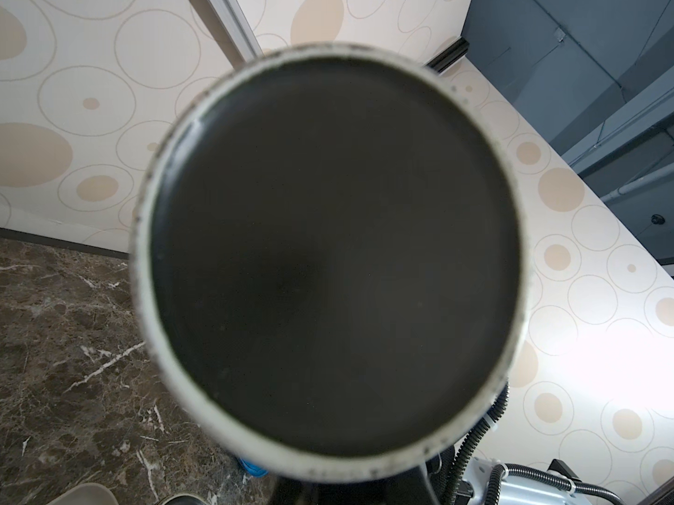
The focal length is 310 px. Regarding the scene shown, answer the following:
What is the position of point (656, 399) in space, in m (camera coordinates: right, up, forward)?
(0.680, -0.292, 0.644)

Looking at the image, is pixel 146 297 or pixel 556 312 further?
pixel 556 312

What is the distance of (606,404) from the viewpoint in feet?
2.162

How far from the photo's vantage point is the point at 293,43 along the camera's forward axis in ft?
1.667

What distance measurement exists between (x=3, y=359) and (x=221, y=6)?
1.479 ft

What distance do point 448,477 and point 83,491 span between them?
0.372m

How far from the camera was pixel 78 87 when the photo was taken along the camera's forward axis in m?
0.395

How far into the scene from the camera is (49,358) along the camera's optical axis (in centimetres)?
40.1

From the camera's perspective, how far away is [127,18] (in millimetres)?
366

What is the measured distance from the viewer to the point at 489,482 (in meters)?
0.301

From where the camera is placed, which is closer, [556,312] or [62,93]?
[62,93]

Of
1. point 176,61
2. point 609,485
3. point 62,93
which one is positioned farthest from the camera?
point 609,485

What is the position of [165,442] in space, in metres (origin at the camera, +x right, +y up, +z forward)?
(-0.252, -0.261, 0.473)

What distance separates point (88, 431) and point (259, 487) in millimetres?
321

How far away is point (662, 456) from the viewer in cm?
62.9

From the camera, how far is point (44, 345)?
40.6cm

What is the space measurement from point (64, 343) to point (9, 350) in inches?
2.48

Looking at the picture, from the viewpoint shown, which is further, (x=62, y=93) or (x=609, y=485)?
(x=609, y=485)

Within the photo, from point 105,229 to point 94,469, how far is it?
40.0 cm

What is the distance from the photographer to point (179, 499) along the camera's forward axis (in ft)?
0.989

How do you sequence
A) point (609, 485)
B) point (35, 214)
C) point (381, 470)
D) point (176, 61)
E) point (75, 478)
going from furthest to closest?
1. point (609, 485)
2. point (35, 214)
3. point (176, 61)
4. point (75, 478)
5. point (381, 470)

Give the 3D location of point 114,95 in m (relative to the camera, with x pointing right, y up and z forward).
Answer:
(-0.300, 0.200, 0.429)

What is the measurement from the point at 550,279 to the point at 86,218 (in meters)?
0.959
